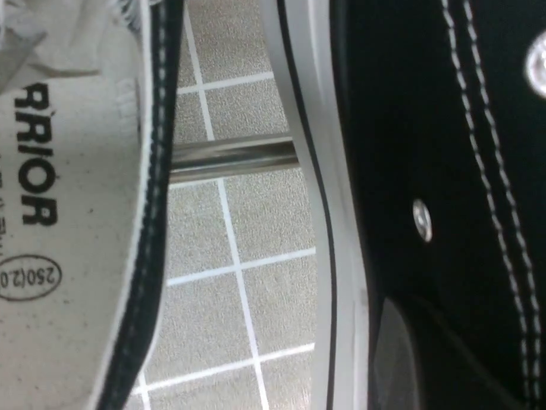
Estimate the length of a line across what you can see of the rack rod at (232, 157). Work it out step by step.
Physical size ≈ 1.7 cm
Opposite edges: (230, 138), (234, 175)
Size in the image = √((234 − 230)² + (175 − 138)²) = 37 px
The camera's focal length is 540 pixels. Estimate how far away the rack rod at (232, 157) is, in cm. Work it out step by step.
Depth = focal length × physical size ÷ size in the image = 540 × 1.7 ÷ 37 = 24.8 cm
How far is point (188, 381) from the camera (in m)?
0.22
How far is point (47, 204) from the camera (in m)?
0.13
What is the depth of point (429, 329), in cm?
9.9
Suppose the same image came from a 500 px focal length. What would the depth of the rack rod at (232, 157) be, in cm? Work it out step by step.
Depth = focal length × physical size ÷ size in the image = 500 × 1.7 ÷ 37 = 23.0 cm
